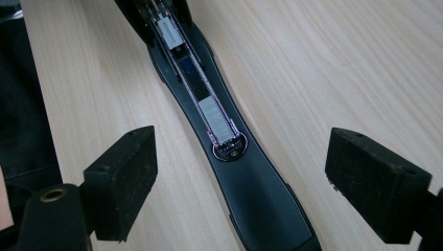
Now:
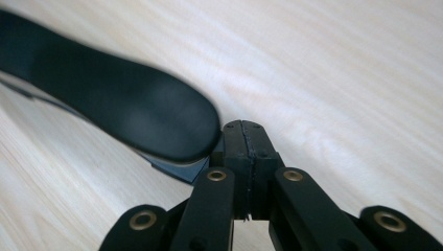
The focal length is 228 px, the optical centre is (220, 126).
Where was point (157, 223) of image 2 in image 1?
on the gripper
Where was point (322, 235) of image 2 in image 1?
on the gripper
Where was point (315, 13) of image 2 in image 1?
out of view
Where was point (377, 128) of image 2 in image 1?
out of view
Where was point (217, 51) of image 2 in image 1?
[370, 111]
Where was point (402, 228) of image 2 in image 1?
on the gripper
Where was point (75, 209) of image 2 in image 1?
[179, 213]
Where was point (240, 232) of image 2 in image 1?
out of view
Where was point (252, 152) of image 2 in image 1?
on the gripper
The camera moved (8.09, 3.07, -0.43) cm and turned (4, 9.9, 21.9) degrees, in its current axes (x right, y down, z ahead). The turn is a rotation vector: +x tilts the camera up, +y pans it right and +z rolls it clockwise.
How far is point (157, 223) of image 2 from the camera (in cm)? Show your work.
Same point in image 1: it moves with the camera, so can't triangulate
Estimated depth ≈ 5.7 cm
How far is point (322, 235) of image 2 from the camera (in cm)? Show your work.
Same point in image 1: it moves with the camera, so can't triangulate
Estimated depth ≈ 4.8 cm
